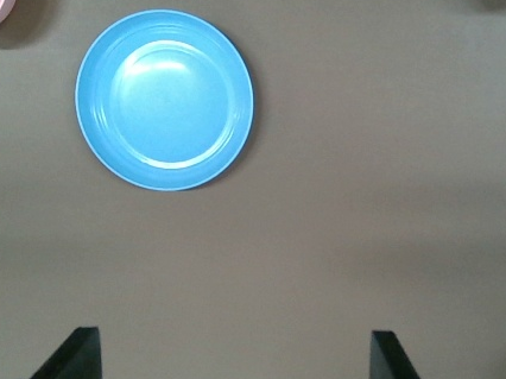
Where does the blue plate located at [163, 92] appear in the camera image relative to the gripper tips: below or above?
above
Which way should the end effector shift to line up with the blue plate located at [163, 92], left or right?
left
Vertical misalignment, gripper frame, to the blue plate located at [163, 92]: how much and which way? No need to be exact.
up: 4 inches
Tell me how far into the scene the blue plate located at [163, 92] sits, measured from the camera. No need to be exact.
21 inches
